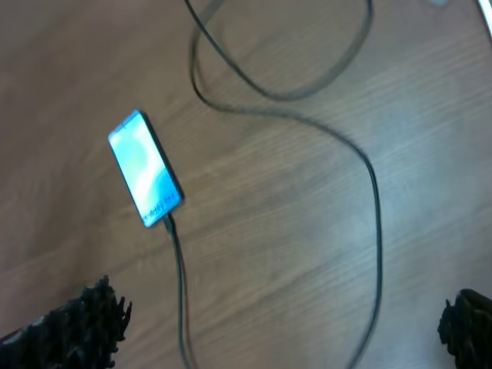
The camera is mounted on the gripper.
1. So is the phone seen at (148, 173) left of the fingers, or right of them?
left
2. Along the line the hand is pointing, how far ahead of the fingertips does the phone seen at (148, 173) lie in cm?
~35.4 centimetres
